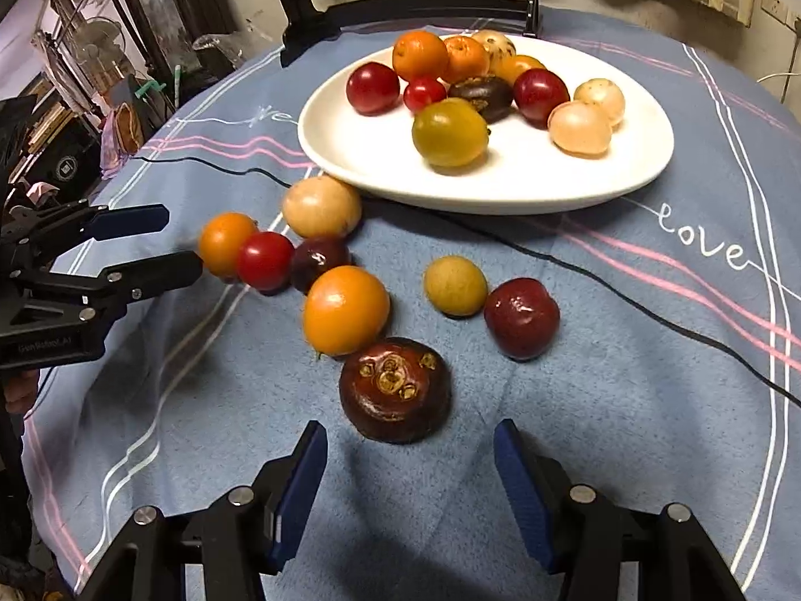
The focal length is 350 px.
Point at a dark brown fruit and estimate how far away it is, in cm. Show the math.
Pixel: (393, 384)
Endpoints: (339, 390), (450, 390)
Size in the image = 450 - 339 = 111 px
Real size ≈ 4.2 cm
Distance = focal length * real size / size in the image = 350 * 4.2 / 111 = 13.2 cm
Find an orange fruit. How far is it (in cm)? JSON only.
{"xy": [418, 51], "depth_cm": 18.2}
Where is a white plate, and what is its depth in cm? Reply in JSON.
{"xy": [525, 174], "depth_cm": 17.4}
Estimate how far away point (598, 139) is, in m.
0.158
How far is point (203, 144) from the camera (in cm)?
27.7
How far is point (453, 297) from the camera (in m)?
0.141
